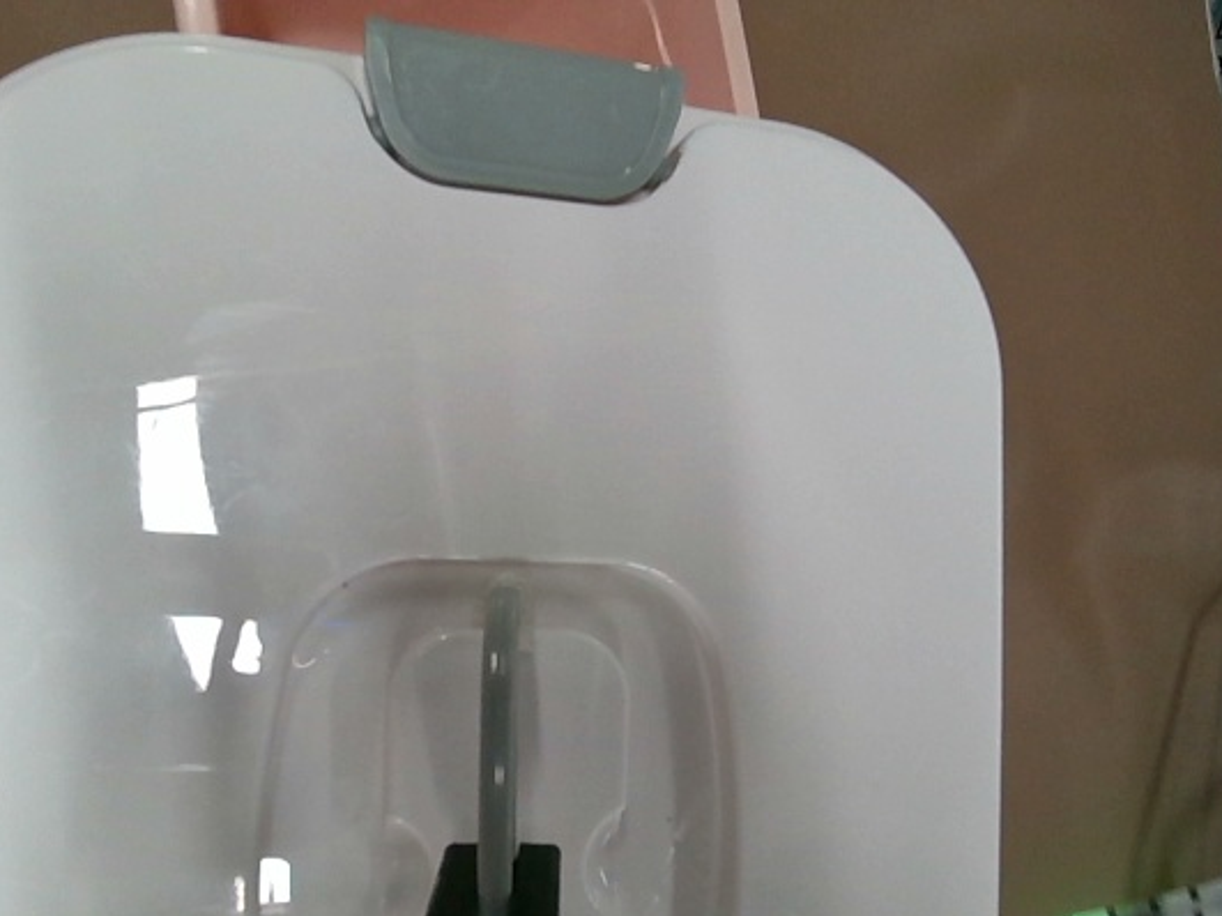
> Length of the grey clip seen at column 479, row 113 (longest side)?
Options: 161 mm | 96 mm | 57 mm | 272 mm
57 mm
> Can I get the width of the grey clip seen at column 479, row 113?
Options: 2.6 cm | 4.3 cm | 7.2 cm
2.6 cm
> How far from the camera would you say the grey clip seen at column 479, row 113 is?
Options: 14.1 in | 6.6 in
6.6 in
